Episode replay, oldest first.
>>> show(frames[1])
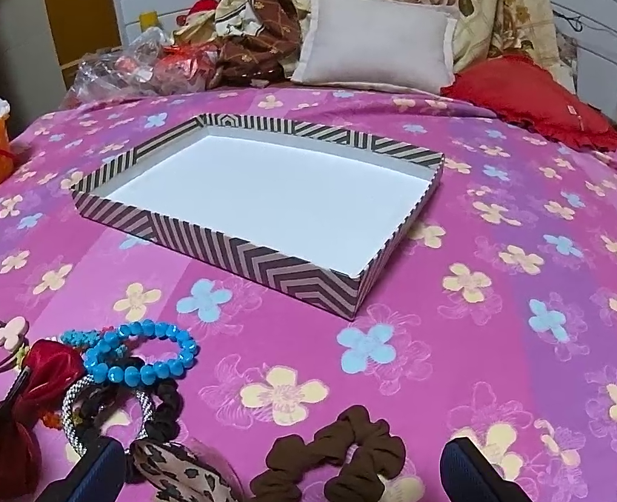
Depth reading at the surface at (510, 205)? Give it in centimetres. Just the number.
36
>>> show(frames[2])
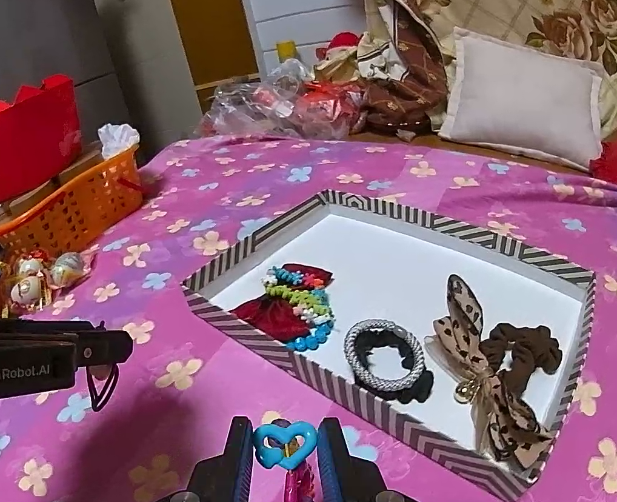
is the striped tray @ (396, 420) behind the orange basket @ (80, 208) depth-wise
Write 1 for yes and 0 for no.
0
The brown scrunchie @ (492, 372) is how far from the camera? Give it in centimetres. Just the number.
22
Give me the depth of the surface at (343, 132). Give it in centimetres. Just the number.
86
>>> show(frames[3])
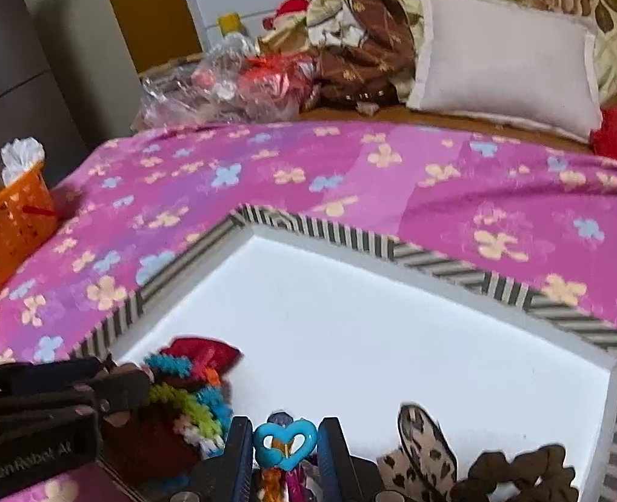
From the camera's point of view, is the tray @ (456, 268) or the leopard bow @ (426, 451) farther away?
tray
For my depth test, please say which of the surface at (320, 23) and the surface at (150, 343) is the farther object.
surface at (320, 23)
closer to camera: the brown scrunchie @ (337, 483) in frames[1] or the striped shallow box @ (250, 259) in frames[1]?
brown scrunchie
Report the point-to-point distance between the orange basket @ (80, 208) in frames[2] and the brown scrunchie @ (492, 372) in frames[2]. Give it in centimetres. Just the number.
62
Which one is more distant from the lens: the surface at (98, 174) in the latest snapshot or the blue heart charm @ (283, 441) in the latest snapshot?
surface at (98, 174) in the latest snapshot
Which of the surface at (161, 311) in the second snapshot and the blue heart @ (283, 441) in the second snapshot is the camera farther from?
surface at (161, 311) in the second snapshot
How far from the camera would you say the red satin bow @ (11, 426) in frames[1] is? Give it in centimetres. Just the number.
15
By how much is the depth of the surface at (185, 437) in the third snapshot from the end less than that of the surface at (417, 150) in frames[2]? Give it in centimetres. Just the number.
51
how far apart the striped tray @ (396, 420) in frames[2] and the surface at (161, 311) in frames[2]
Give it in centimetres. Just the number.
27
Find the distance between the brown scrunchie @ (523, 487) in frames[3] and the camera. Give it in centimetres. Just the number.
13
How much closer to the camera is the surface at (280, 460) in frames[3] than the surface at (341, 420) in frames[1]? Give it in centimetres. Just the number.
6
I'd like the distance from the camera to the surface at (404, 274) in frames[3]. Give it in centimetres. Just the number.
26
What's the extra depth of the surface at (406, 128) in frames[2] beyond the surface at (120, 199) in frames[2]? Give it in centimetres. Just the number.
27
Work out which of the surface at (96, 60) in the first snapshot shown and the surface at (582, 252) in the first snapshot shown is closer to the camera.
surface at (582, 252) in the first snapshot shown
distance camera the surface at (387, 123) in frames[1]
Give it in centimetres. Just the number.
55
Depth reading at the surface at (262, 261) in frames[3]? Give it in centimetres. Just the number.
32
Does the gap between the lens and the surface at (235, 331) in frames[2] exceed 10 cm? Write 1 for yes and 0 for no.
1
